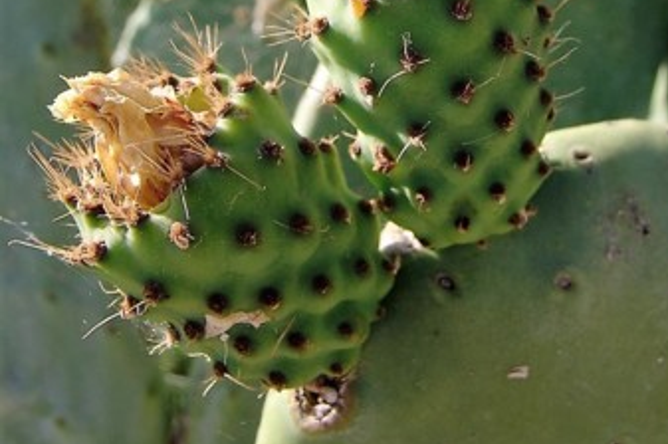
For my lab report, what is the width of the cactus fruit at pixel 221,222?
Options: 1.8 inches | 2.5 inches
1.8 inches
Let me know the length of the cactus fruit at pixel 221,222.
Options: 1.8 inches | 2.9 inches | 4.7 inches | 7.8 inches
2.9 inches
At what distance from the camera does the cactus fruit at pixel 221,222 appear?
Options: 30.5 inches | 13.9 inches
13.9 inches
